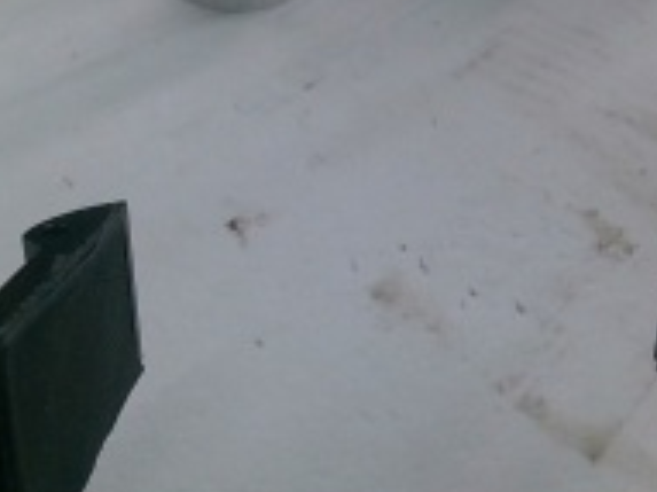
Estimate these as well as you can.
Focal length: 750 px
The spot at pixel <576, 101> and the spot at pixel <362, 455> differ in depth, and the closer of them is the spot at pixel <362, 455>.
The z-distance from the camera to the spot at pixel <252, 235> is 8.9 in.
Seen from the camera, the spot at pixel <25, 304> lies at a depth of 3.0 in.
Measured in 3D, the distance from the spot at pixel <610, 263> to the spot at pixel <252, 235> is 4.3 in.
